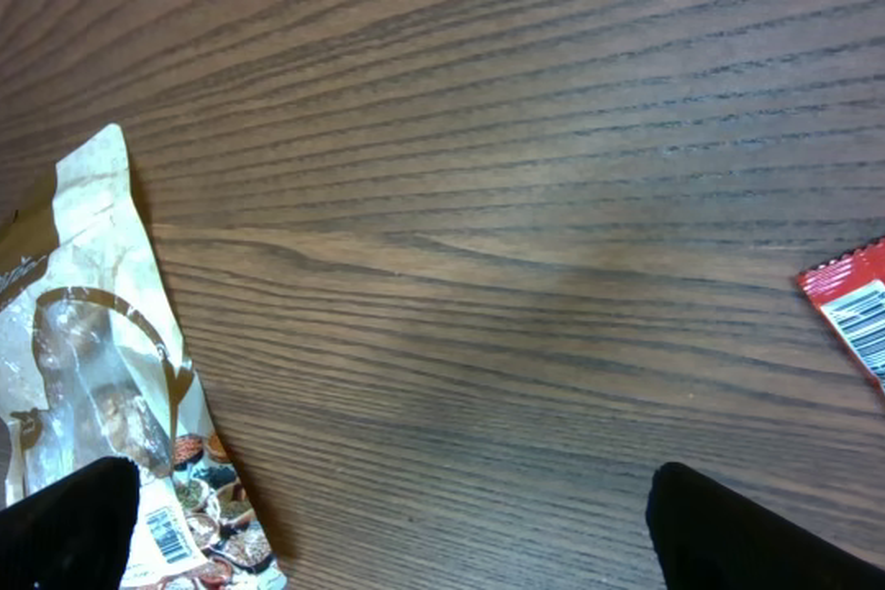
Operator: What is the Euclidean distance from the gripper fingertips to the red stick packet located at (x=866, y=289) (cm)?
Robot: My estimate: 14.8 cm.
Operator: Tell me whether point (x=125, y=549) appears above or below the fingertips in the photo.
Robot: In the photo, point (x=125, y=549) is below the fingertips.
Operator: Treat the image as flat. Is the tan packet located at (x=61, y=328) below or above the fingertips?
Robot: In the image, the tan packet located at (x=61, y=328) is above the fingertips.
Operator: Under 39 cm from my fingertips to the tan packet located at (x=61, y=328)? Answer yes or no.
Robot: Yes.
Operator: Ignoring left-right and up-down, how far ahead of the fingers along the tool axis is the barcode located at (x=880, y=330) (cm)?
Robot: About 6.0 cm.
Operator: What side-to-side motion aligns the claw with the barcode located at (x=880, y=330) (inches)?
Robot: 5.4 in right, approximately.
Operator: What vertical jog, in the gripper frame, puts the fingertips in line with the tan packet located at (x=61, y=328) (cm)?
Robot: Move 4.3 cm down.
